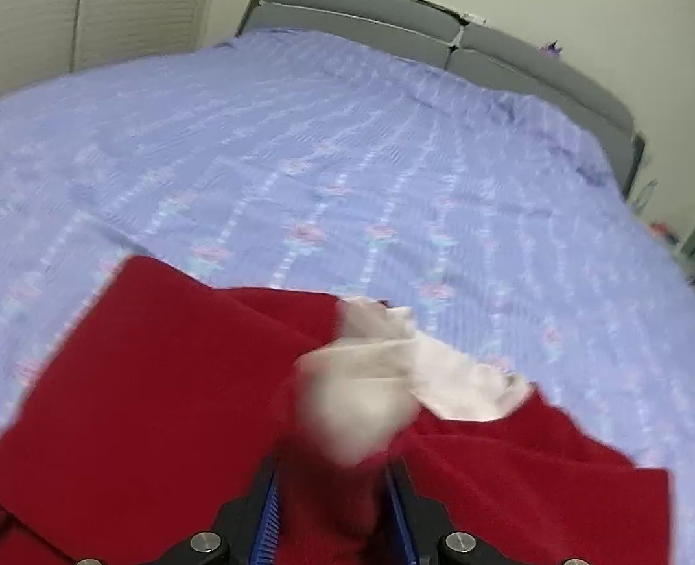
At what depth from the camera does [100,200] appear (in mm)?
277

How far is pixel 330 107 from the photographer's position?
653 millimetres

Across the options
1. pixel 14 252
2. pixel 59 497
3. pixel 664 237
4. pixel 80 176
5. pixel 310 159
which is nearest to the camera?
pixel 59 497

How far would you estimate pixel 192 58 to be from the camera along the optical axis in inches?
36.79

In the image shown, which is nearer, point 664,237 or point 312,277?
point 312,277

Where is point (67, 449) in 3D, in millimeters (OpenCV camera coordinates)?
(-114, 62, 122)

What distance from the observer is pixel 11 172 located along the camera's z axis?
0.29 m

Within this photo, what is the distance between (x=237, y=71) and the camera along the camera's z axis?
2.676 feet

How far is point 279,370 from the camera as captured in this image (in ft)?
0.60

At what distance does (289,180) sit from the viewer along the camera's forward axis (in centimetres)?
36.2

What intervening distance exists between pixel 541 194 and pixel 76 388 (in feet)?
2.18

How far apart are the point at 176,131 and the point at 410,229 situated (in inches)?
11.68

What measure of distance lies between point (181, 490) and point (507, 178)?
634 millimetres

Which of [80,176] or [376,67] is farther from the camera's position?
[376,67]

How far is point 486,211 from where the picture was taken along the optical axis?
0.44m

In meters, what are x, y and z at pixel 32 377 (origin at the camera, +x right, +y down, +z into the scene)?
(-0.167, 0.042, 0.159)

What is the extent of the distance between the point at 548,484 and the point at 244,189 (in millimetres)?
306

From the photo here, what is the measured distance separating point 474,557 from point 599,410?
250 mm

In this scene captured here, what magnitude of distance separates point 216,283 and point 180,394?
90mm

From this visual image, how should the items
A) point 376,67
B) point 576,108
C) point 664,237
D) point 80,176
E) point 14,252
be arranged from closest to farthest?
point 14,252 → point 80,176 → point 376,67 → point 576,108 → point 664,237

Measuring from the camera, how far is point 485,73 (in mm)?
1425

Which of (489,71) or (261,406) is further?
(489,71)

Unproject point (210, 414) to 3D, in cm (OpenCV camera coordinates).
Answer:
(-5.8, 5.4, 15.6)
